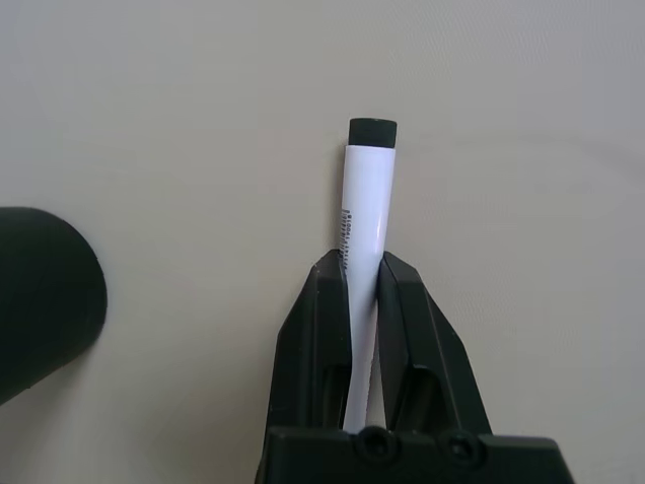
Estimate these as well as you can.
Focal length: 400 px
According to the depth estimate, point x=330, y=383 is 8.0cm from the camera.
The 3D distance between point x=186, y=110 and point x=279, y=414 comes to 10.8cm.
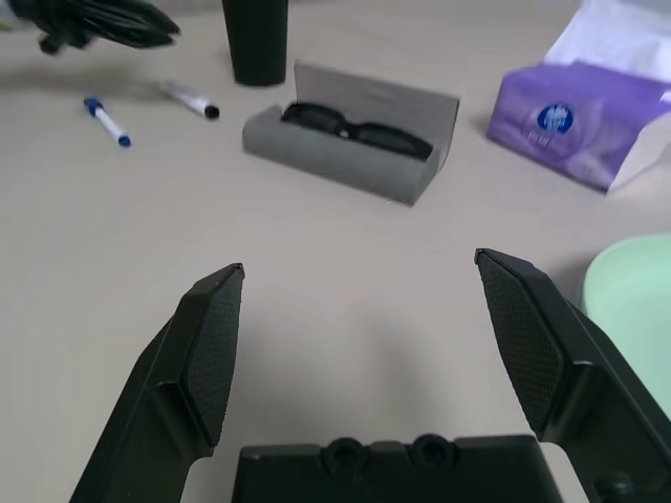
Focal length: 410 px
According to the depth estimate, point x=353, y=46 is 58.6cm from the camera.
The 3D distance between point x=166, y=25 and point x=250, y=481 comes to 40.6cm.
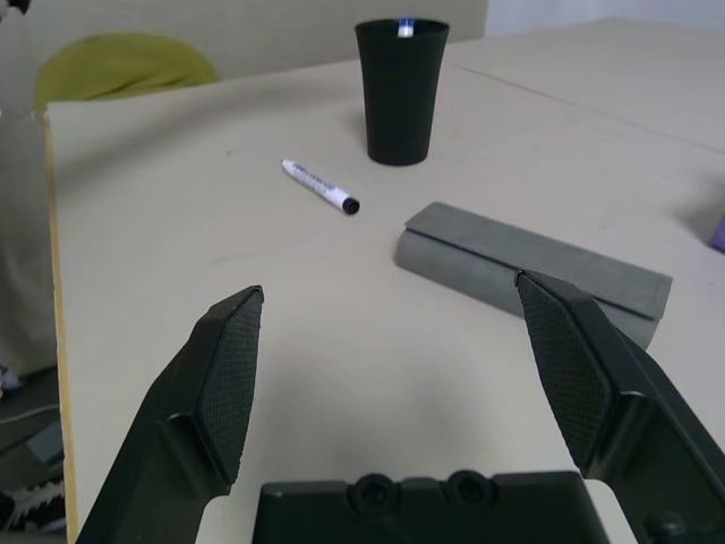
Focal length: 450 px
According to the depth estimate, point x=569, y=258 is 27.4cm from the camera.
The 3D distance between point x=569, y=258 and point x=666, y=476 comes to 22.1cm.
